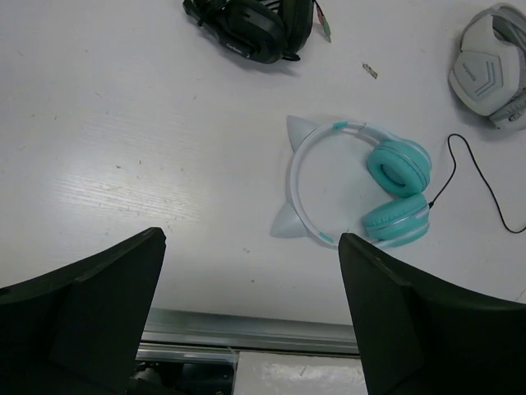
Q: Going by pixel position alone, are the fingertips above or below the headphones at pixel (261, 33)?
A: In the photo, the fingertips are below the headphones at pixel (261, 33).
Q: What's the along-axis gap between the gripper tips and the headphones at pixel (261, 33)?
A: Still 32.1 centimetres.
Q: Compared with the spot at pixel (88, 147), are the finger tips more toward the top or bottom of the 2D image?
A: The finger tips are nearer the bottom of the 2D image than the spot at pixel (88, 147).
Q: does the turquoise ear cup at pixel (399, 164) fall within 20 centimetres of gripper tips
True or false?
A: False
